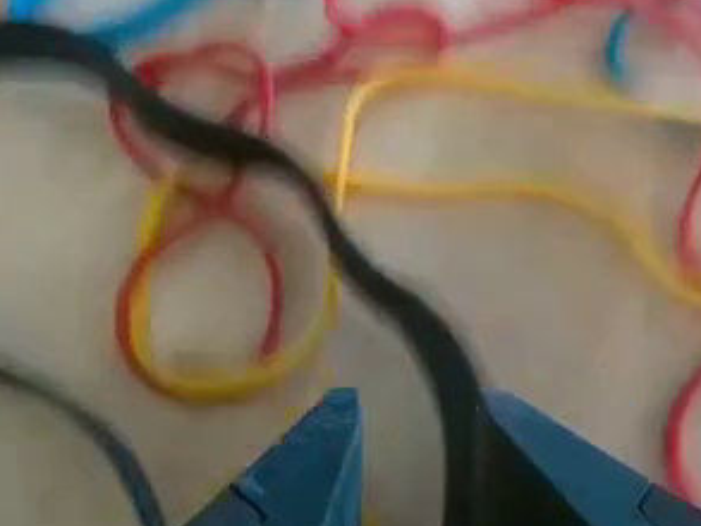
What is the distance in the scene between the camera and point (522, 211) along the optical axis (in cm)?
14.5

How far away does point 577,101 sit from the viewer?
0.157m

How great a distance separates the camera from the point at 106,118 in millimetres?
153

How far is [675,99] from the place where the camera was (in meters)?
0.158

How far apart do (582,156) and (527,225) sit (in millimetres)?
20

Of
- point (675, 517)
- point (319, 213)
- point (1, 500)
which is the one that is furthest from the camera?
point (319, 213)

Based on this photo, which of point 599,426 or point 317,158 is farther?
point 317,158

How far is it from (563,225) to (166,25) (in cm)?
9.0

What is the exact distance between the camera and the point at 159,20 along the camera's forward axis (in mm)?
163

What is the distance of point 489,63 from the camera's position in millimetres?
161

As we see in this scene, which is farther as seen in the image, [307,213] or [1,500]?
[307,213]

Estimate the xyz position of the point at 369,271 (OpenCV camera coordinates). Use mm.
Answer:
(3, 2, 138)

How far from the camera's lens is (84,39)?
16.0 centimetres

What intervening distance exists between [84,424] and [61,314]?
2.1 centimetres

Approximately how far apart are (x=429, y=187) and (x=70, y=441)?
7.7cm

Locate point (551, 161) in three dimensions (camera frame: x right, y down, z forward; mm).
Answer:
(39, -19, 151)

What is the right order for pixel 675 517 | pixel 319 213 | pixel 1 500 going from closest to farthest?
pixel 675 517 < pixel 1 500 < pixel 319 213

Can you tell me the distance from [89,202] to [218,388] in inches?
1.76

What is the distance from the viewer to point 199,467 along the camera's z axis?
0.123 meters

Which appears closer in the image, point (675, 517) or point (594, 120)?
point (675, 517)

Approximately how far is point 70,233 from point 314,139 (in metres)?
0.048

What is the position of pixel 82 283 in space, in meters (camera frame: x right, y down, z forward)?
(-0.047, 0.004, 0.137)

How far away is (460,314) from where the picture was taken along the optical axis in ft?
0.445
